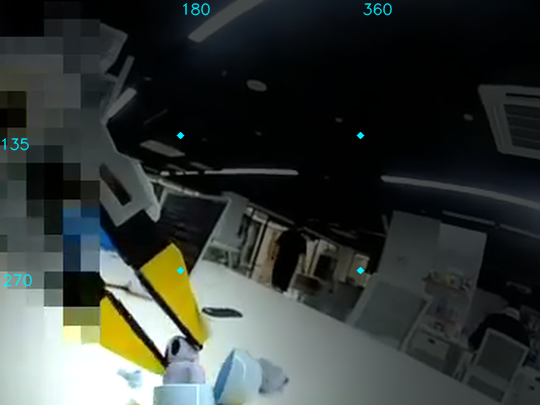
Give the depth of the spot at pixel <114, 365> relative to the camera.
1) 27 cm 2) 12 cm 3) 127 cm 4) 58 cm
1)
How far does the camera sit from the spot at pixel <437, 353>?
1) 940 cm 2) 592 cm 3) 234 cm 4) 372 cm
3)
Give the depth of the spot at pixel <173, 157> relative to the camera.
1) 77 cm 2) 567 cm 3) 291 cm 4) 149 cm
2)
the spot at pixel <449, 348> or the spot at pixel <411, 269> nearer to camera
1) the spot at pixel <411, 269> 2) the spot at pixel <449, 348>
2)
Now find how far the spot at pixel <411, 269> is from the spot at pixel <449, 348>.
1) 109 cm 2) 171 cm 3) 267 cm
3)
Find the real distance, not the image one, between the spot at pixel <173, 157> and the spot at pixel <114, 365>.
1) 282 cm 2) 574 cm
2)
